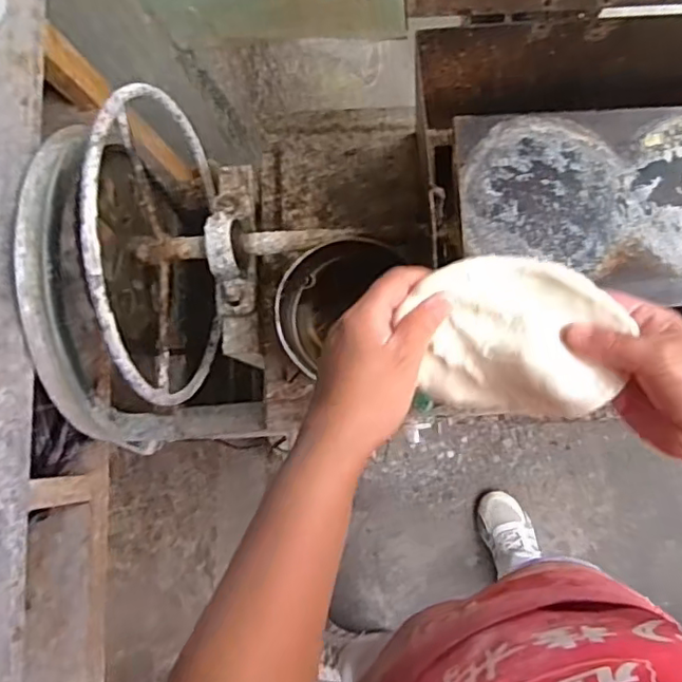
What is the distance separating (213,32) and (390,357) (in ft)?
2.053

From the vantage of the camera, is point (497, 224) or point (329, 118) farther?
point (329, 118)

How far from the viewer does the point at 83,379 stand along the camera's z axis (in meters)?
0.644

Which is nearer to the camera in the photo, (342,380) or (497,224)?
(342,380)

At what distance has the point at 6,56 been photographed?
65.6cm

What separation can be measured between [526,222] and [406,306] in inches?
8.88

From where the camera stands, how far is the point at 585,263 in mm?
538

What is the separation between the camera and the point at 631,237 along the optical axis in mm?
532

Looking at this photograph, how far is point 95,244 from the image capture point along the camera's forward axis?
502 millimetres

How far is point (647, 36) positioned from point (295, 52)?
482 millimetres

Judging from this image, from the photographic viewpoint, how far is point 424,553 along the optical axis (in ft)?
4.226

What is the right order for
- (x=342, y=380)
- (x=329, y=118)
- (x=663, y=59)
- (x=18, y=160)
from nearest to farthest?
(x=342, y=380) < (x=663, y=59) < (x=18, y=160) < (x=329, y=118)

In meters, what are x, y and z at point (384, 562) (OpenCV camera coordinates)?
(0.105, 0.450, 1.288)

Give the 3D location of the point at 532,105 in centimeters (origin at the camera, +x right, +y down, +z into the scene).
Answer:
(20.0, -24.1, 60.5)

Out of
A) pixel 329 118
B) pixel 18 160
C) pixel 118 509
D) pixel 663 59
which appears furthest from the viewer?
pixel 118 509

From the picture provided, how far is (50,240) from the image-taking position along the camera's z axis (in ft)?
1.994

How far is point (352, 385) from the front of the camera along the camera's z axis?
1.182ft

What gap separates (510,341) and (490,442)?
3.216 feet

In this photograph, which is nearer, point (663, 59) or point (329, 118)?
point (663, 59)

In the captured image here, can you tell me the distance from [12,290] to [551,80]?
0.534 metres

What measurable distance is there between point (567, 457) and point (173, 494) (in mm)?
815

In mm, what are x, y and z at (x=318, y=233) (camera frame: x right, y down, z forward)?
(-15, -106, 623)

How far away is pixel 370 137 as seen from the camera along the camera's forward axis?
2.264 ft
